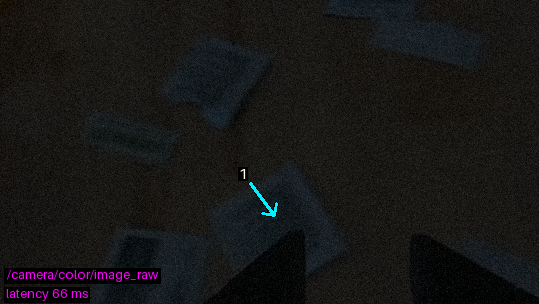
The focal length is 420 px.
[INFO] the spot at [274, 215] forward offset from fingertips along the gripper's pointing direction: 4 inches
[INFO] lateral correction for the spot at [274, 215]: Left
